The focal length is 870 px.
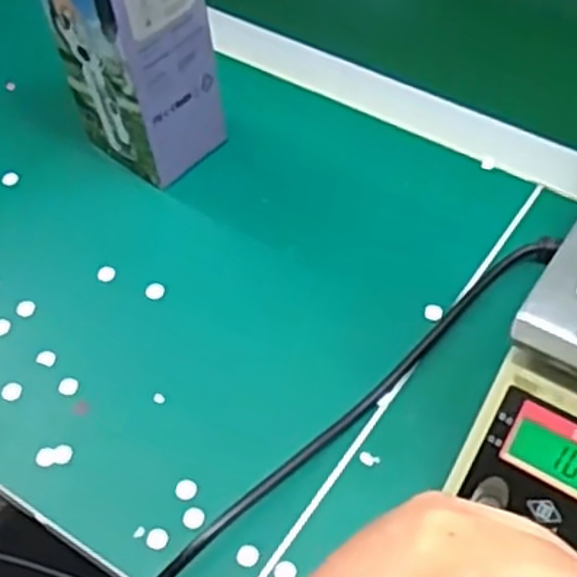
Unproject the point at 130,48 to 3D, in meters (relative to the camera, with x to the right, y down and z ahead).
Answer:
(-0.090, -0.137, 0.508)

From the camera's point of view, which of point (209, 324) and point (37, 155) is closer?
point (209, 324)

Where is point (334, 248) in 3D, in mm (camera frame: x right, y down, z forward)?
(31, -27, 589)

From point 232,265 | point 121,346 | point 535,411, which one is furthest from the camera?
point 232,265

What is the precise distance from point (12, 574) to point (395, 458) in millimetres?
411

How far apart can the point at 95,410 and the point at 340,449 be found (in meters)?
0.141

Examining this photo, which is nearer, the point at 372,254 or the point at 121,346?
the point at 121,346

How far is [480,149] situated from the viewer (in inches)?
23.48

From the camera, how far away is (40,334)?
0.521 m

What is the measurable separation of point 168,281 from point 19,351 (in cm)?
9.8

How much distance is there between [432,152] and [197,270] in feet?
0.602

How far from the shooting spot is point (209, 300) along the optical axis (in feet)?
1.807

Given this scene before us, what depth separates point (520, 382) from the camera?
407mm

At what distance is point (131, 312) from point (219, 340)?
57mm

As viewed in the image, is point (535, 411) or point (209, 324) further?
point (209, 324)

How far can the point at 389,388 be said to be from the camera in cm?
48.7

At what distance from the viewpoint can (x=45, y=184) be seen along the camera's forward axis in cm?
59.0

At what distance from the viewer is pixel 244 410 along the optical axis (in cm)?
53.6

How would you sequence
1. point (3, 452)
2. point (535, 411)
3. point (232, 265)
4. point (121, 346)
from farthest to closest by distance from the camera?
point (232, 265) → point (121, 346) → point (3, 452) → point (535, 411)

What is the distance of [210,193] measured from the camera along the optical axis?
583 millimetres

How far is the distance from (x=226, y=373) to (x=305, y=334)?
62 mm

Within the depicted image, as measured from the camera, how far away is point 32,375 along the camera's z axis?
0.503 metres

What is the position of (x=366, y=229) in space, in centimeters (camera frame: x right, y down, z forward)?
(5.3, -4.0, 59.4)
